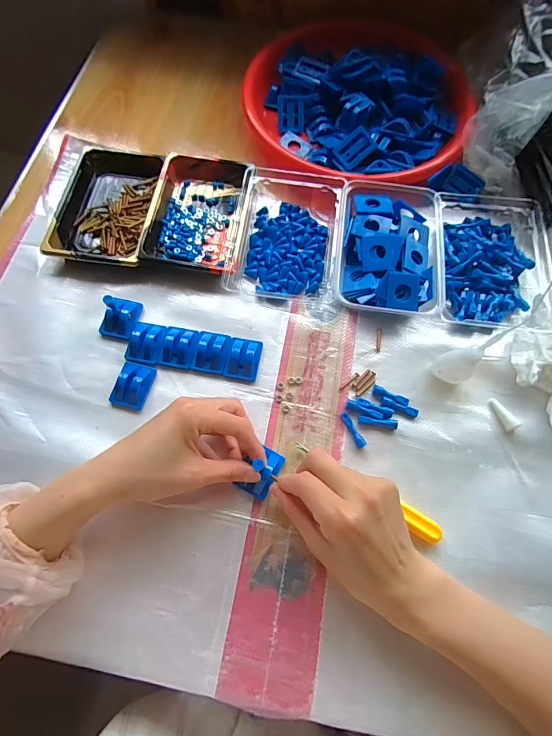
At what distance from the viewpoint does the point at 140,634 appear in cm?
30.0

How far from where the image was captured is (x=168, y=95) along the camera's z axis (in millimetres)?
538

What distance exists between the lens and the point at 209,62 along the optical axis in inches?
22.47

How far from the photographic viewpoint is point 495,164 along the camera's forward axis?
0.458 metres

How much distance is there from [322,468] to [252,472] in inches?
2.82

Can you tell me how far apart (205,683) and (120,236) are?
1.460 feet

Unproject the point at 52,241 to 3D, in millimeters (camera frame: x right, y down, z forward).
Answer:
(-252, -143, 417)

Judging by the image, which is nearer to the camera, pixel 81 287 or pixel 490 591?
pixel 490 591

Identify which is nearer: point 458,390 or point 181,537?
point 181,537

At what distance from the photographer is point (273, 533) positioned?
32.6cm

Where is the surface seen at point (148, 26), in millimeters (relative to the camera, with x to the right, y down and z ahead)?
(-207, -554, 599)

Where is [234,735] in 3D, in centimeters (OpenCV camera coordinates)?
(-3.9, 35.0, 35.1)

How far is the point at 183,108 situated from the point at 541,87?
0.448 meters

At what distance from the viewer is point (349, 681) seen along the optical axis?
289 millimetres

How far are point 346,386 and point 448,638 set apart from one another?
0.215 metres

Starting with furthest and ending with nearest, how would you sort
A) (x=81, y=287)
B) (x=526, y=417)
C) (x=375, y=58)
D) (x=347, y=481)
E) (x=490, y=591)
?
(x=375, y=58) → (x=81, y=287) → (x=526, y=417) → (x=490, y=591) → (x=347, y=481)

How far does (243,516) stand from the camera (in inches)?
13.07

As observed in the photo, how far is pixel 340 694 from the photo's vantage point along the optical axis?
28.6 centimetres

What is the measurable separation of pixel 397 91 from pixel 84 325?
485 millimetres

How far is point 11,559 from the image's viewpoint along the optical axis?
256mm

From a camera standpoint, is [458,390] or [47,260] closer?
[458,390]

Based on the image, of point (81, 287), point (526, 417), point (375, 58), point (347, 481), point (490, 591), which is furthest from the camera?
point (375, 58)

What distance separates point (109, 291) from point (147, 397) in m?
0.133
